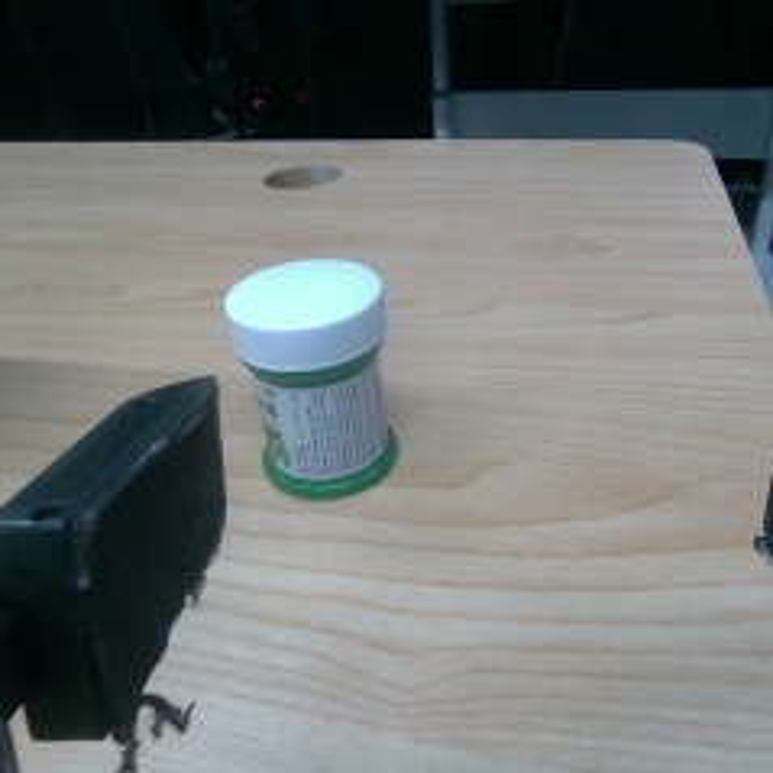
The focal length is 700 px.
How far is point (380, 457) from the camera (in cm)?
19.9
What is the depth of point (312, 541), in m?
0.179
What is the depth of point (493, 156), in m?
0.449
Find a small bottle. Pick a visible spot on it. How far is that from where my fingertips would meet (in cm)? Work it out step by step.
Where the fingertips would meet: pixel (480, 441), depth ≈ 11.2 cm
Small bottle: pixel (305, 308), depth ≈ 17.0 cm
Ahead = object depth - fingertip depth = 17.0 - 11.2 = 5.8 cm
Right of the fingertips ≈ -3.8 cm
Down from the fingertips ≈ -2.8 cm
Straight-line distance = √(ahead² + right² + down²) = √(5.8² + (-3.8)² + (-2.8)²) = 7.5 cm
